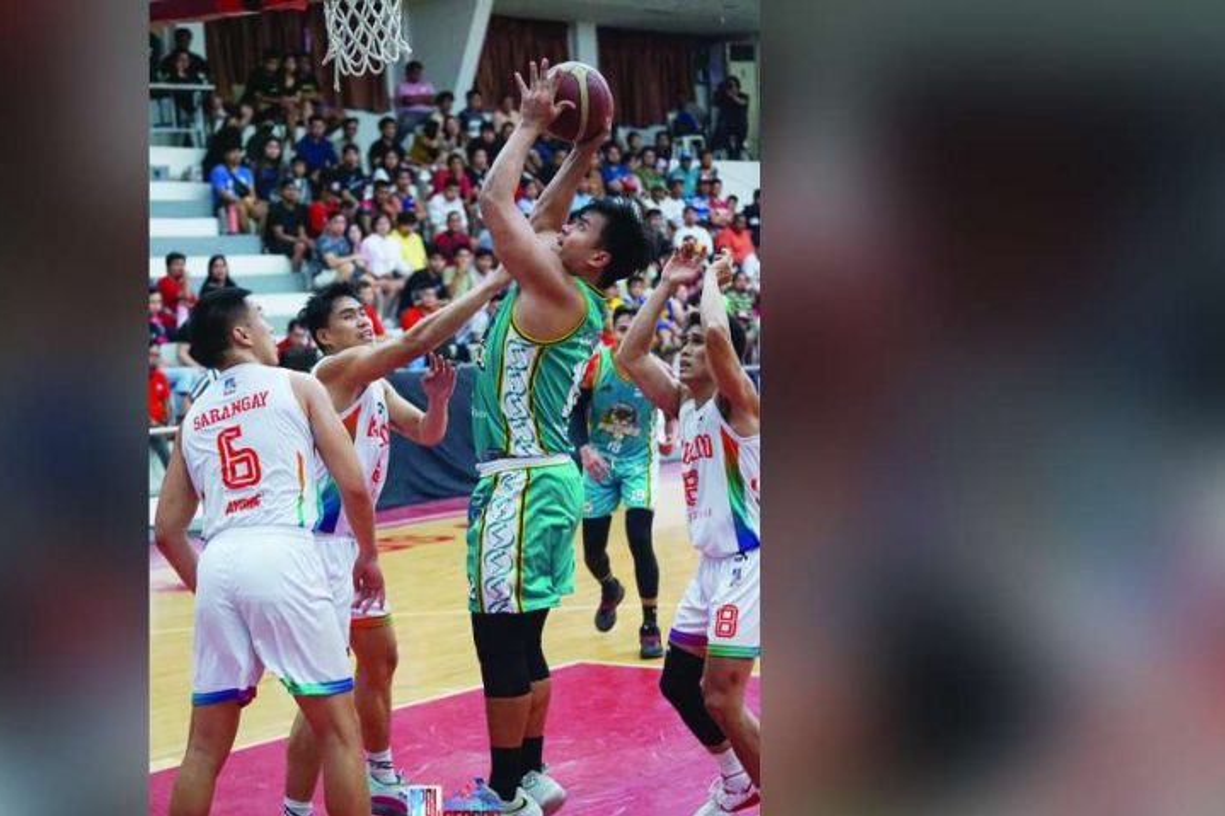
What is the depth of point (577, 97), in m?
5.320
